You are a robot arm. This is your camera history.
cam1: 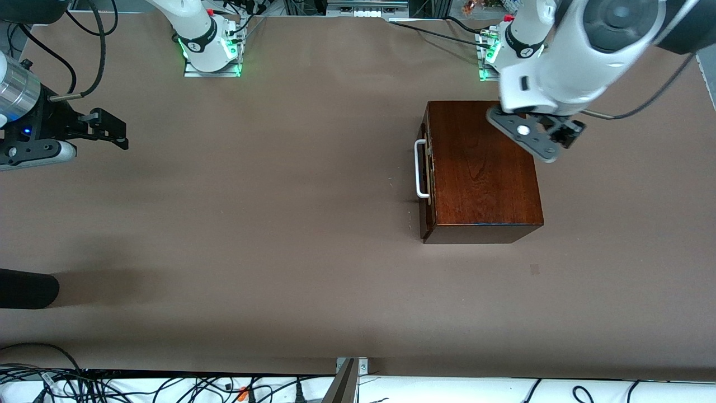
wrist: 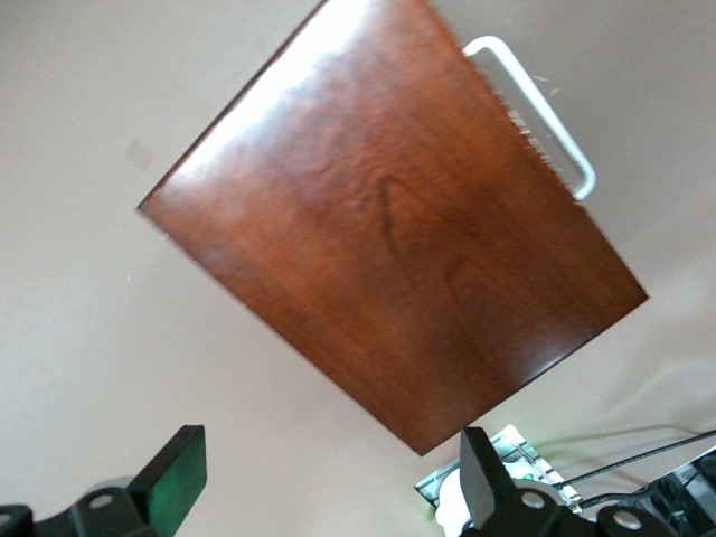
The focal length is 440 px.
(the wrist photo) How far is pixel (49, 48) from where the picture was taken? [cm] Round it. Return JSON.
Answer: {"value_cm": 48}
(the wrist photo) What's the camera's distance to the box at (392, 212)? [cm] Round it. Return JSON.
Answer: {"value_cm": 33}
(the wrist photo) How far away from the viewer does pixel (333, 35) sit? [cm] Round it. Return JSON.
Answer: {"value_cm": 29}
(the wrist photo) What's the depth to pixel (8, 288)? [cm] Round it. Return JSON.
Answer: {"value_cm": 59}
